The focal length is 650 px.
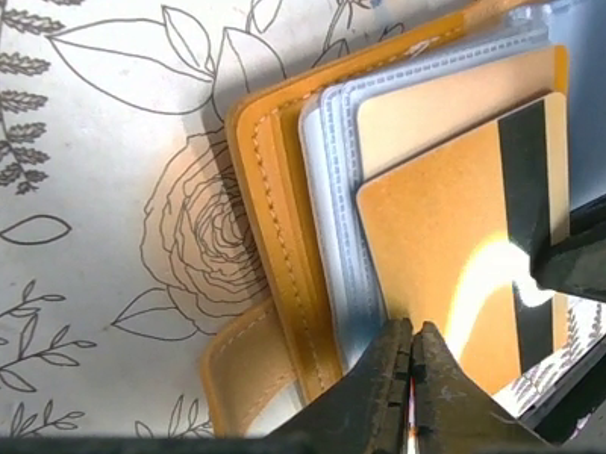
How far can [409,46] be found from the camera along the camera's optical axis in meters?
0.128

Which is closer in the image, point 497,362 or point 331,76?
point 331,76

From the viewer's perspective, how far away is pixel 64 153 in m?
0.104

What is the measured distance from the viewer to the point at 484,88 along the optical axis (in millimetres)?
134

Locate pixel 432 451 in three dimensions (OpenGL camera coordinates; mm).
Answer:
(15, -26, -73)

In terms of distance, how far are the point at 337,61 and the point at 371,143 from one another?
0.016 m

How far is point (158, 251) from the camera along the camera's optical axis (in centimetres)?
11.7

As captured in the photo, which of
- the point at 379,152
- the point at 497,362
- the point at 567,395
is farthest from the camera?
the point at 567,395

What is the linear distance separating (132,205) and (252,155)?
0.021 meters

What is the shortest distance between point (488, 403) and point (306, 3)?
0.252 ft

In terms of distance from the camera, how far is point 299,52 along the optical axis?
0.402 feet

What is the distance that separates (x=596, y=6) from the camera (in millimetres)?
154

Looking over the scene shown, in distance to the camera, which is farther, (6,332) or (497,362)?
(497,362)

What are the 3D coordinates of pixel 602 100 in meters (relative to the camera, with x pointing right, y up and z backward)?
(0.082, 0.035, -0.168)

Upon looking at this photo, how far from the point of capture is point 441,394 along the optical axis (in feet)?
0.307

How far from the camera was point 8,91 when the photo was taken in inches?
3.85

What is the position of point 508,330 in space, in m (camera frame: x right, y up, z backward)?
(0.055, -0.028, -0.167)

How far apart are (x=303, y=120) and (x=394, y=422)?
5.4 cm

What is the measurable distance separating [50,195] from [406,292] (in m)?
0.073

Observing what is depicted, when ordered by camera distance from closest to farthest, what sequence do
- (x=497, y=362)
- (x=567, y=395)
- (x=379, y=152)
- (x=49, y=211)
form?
1. (x=49, y=211)
2. (x=379, y=152)
3. (x=497, y=362)
4. (x=567, y=395)

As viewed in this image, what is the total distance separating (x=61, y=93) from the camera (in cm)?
10.2

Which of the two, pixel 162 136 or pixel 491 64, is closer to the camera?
pixel 162 136

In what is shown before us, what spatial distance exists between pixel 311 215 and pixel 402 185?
19 millimetres
